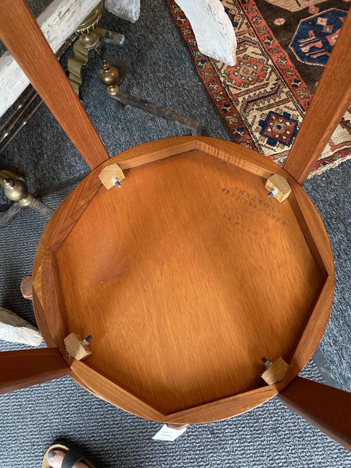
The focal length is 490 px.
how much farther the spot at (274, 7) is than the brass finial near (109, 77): 25.9 cm
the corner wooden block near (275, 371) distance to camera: 72.1 cm
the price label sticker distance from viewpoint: 86.8 cm
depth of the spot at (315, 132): 73.3 cm
